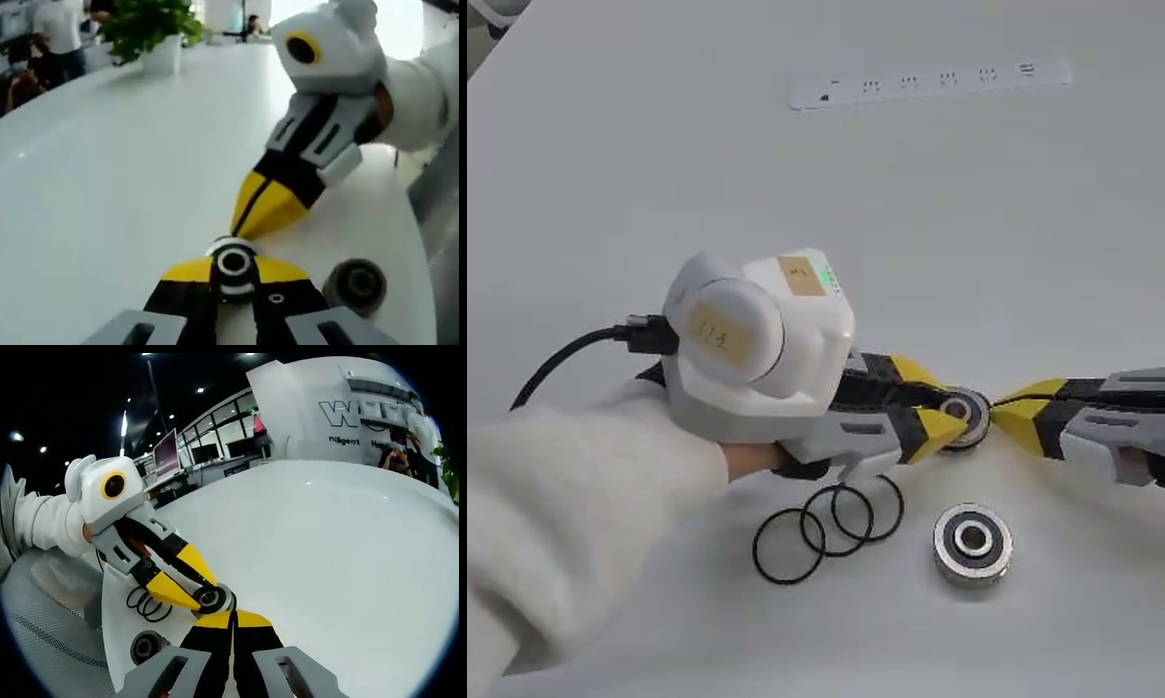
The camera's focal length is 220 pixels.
**How far is the spot at pixel (269, 123) to the wheel seen at (232, 264)? Reply in plain English.**
Taking depth into account, the spot at pixel (269, 123) and the wheel seen at (232, 264) are 23.9 centimetres apart.

**How much farther from the camera is the spot at pixel (269, 123) than the wheel seen at (232, 264)? Reply in plain English.**
The depth offset of the spot at pixel (269, 123) relative to the wheel seen at (232, 264) is 19.1 centimetres.

**How far is the spot at pixel (393, 195) from me, looking through this camera? Reply in plain English.**
The camera depth at the spot at pixel (393, 195) is 18.8 centimetres.

**Okay, the spot at pixel (126, 39) versus the spot at pixel (254, 338): which one's closer to the camera? Reply in plain English.**
Looking at the spot at pixel (126, 39) and the spot at pixel (254, 338), the camera sits closer to the spot at pixel (254, 338).

